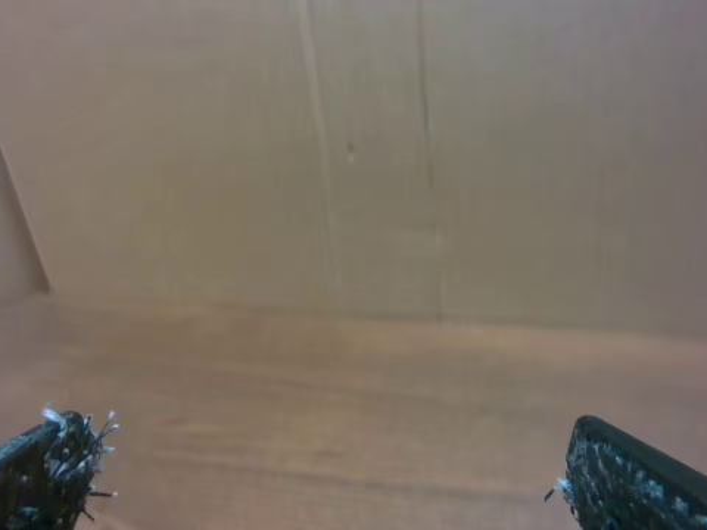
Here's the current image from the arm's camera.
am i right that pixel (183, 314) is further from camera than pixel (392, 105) yes
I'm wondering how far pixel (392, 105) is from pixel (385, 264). about 0.200 m
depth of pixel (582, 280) about 0.540 m
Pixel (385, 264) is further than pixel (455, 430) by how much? about 0.201 m
